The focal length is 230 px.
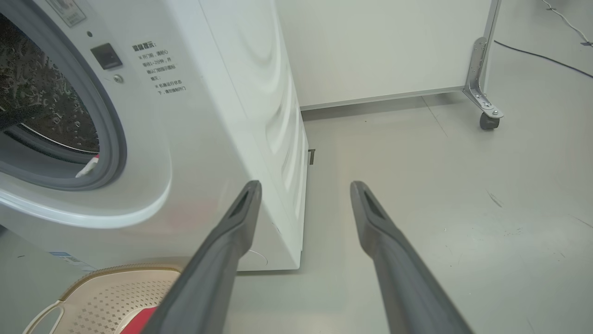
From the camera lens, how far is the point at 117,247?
45.2 cm

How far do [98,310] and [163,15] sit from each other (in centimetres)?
57.4

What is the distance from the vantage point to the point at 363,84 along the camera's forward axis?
0.795 m

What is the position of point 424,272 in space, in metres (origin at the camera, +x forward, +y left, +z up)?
(0.065, -0.038, -0.026)

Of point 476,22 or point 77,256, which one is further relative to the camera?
point 476,22

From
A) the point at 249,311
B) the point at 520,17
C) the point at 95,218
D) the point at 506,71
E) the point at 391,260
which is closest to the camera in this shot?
the point at 391,260

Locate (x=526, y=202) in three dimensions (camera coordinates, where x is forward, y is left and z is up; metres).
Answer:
(0.502, -0.538, -0.049)

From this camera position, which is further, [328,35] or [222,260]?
[328,35]

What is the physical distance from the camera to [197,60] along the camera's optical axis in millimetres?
201

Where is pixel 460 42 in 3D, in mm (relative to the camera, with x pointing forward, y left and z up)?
(677, -513, 426)

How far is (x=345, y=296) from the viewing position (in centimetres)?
45.1

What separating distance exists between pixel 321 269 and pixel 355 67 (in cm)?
64.7

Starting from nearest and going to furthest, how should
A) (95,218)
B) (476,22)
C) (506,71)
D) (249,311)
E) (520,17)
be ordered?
(95,218), (249,311), (476,22), (506,71), (520,17)

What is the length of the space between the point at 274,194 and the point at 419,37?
692 millimetres

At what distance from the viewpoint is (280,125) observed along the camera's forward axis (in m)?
0.471

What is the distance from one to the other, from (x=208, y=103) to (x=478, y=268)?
0.550 meters

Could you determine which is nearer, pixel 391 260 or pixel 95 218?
pixel 391 260

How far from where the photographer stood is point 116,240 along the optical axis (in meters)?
0.431

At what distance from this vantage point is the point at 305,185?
2.242ft

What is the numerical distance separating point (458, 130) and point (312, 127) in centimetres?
50.3

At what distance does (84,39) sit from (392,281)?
1.017 feet

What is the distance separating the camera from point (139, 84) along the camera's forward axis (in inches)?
9.02

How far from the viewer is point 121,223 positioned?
15.44 inches
